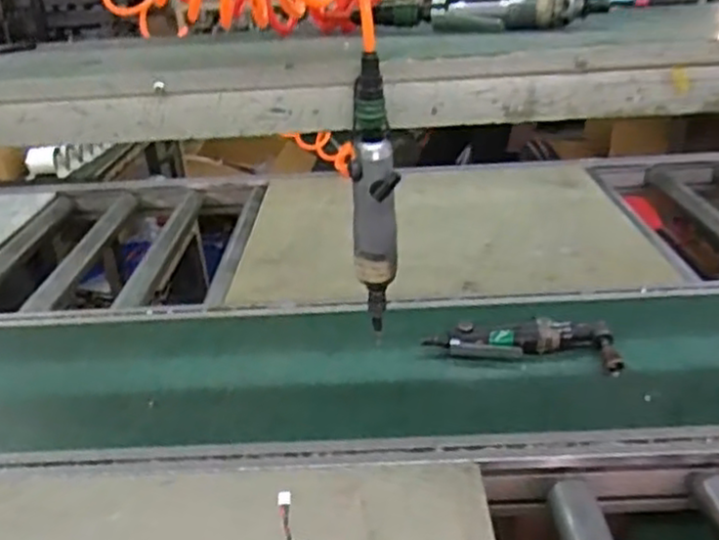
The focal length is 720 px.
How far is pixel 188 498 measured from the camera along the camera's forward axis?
72.2 centimetres

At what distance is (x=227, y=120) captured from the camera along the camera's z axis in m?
0.64

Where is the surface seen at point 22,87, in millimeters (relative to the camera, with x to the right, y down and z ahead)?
(-307, -166, 660)

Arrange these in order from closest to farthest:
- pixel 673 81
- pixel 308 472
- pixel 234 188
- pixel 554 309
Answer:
pixel 673 81 → pixel 308 472 → pixel 554 309 → pixel 234 188

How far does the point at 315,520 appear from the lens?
0.68 meters

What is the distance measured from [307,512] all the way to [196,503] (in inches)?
4.52

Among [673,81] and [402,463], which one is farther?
[402,463]

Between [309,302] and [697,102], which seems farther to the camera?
[309,302]

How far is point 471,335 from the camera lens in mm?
926

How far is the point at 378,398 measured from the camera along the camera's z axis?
89.2 cm

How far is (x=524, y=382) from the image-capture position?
89.1 centimetres

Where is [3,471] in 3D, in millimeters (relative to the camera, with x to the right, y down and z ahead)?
(-384, 216, 779)

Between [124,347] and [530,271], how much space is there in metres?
0.63

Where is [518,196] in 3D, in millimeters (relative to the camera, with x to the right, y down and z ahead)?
(331, -154, 1508)

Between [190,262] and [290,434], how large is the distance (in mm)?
1788

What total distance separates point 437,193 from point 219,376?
30.71 inches

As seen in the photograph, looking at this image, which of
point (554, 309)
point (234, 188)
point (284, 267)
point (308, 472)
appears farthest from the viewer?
point (234, 188)

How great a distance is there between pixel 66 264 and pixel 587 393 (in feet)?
3.18

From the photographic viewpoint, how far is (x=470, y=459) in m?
0.76

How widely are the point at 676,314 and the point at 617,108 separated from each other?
461 millimetres

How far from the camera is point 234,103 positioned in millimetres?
637

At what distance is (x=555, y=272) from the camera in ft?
3.78

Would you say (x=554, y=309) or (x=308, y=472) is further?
(x=554, y=309)
